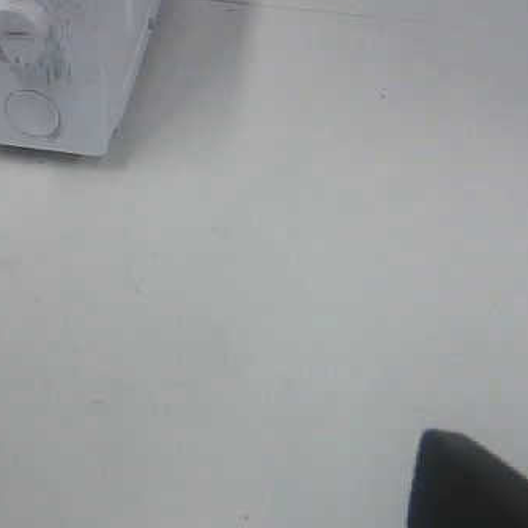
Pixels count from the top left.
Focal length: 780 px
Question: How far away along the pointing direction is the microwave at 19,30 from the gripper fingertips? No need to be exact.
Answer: 36 cm

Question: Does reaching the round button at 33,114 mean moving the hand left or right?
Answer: Left

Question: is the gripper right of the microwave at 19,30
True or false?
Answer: True

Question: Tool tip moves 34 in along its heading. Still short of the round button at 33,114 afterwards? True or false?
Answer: False

